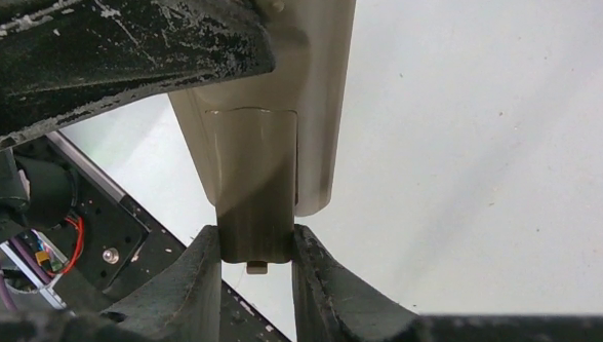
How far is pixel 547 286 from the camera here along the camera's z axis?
323 mm

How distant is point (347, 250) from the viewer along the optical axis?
0.350m

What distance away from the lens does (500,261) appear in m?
0.330

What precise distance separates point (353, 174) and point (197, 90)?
0.253 meters

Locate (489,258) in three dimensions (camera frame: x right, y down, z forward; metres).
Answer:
(0.136, 0.063, 0.331)

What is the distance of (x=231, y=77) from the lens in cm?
9.0

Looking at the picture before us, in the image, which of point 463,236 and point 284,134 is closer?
point 284,134

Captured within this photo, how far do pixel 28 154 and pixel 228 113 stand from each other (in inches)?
14.42

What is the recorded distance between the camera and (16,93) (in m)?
0.093

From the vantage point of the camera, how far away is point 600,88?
0.329 meters

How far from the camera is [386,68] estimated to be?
1.175 feet

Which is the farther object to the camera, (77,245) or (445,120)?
(77,245)

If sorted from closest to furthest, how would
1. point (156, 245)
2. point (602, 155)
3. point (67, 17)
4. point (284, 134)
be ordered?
point (67, 17), point (284, 134), point (602, 155), point (156, 245)

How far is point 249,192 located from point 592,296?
0.297 m

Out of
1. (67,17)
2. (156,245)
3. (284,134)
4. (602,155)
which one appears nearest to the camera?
(67,17)

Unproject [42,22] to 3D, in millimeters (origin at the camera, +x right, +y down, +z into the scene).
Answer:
(-48, -28, 78)

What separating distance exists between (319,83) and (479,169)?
0.261 m

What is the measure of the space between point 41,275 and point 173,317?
40.7 cm

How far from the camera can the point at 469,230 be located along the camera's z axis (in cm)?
33.5

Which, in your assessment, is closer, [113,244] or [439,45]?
[439,45]

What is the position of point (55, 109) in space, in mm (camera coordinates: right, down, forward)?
(-55, -14, 94)

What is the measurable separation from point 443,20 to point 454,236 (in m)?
0.166

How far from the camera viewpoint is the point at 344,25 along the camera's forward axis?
100 millimetres
